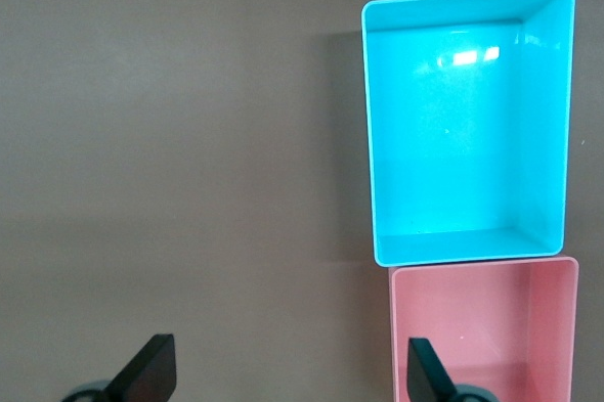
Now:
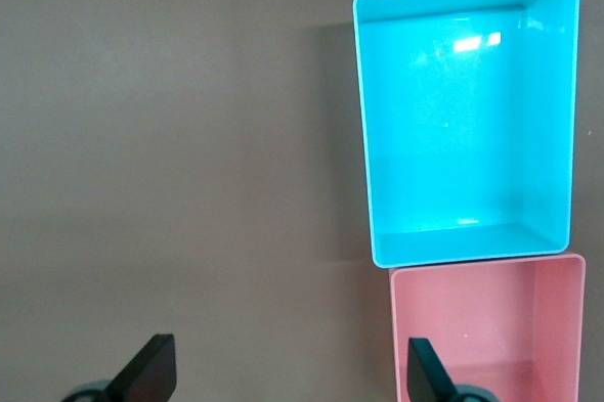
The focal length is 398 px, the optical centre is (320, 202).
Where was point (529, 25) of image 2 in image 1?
[526, 39]
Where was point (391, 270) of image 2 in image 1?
[392, 269]
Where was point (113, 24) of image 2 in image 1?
[128, 26]
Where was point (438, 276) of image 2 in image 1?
[437, 278]
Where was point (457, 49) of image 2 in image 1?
[457, 61]
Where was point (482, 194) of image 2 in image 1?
[480, 199]
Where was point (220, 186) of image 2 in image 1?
[227, 186]
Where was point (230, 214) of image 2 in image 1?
[236, 213]
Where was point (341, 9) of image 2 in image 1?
[348, 18]
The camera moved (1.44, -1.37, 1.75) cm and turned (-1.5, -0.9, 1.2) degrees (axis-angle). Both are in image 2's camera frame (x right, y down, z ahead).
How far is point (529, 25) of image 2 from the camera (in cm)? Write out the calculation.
Match in image 1: (526, 39)
Lens distortion: small
Corrected for the turn = (526, 39) rotated by (1.5, 0.9, -1.2) degrees = (533, 21)
Disparity in x = 533 - 529 = 4 px, too small to triangulate
Depth by eye ~ 50.3 cm
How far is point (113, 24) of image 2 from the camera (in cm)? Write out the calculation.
Match in image 1: (128, 26)
Lens distortion: small
Corrected for the turn = (128, 26) rotated by (1.5, 0.9, -1.2) degrees = (130, 19)
Disparity in x = 130 - 113 = 17 px
Pixels from centre = 130 - 320 = -190 px
Depth = (focal length * move right - pixels from centre * move ahead) / disparity = (398 * 1.44 - (-190) * 1.75) / 17 = (573.12 - (-332.5)) / 17 = 905.62 / 17 = 53.3 cm
